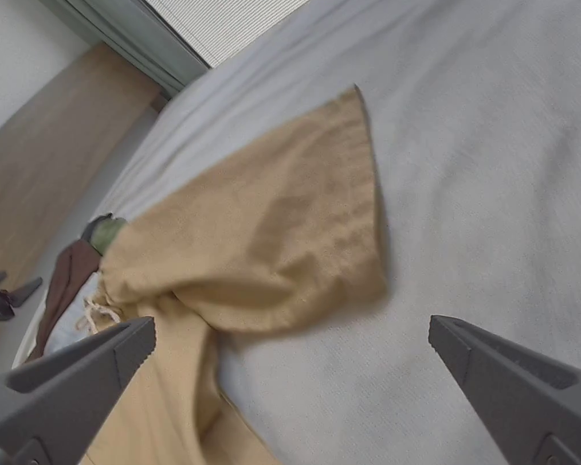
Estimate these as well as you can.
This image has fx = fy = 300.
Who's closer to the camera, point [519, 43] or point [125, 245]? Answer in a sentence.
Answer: Point [519, 43] is closer to the camera.
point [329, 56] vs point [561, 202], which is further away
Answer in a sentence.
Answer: I'd go with point [329, 56].
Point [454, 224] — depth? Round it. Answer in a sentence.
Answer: It's about 16 cm away.
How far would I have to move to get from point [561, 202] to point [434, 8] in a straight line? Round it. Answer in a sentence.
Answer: The distance is about 32 cm.
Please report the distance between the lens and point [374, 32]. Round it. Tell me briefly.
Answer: Looks like 35 cm.
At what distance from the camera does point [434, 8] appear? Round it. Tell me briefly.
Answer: Approximately 29 cm.
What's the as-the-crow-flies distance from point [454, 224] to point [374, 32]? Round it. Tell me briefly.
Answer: Estimated: 34 cm.
